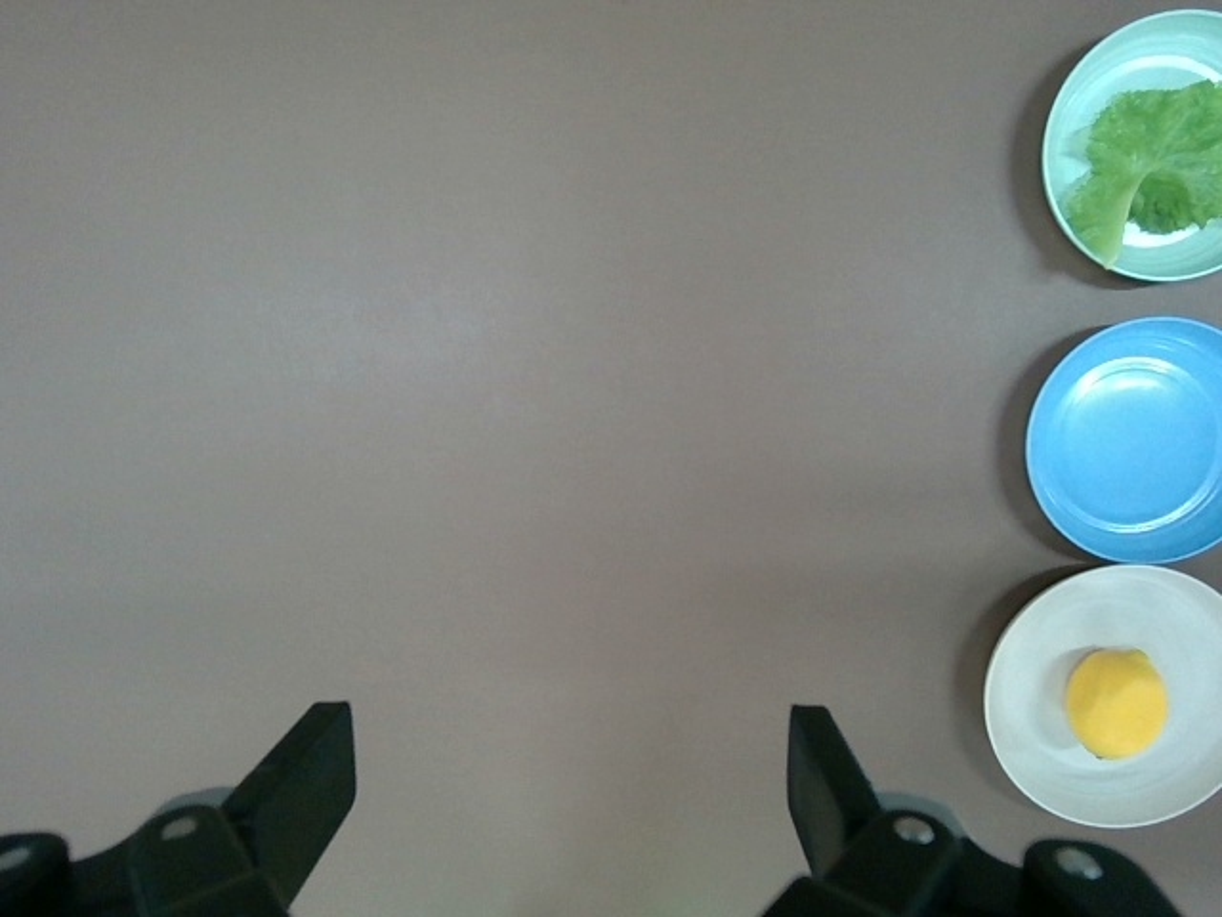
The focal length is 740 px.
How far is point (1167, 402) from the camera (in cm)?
59.2
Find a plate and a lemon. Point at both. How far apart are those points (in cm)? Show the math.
Plate: pixel (1156, 610), depth ≈ 61.2 cm
Lemon: pixel (1117, 692), depth ≈ 57.7 cm
Offset in the image plane ≈ 8.0 cm
Depth offset = 61.2 − 57.7 = 3.5 cm
Straight-line distance = √(offset in the image plane² + depth offset²) = √(8.0² + 3.5²) = 8.7 cm
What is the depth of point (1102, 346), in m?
0.583
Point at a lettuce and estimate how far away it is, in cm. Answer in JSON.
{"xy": [1156, 138], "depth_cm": 56.3}
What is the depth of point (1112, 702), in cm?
57.7
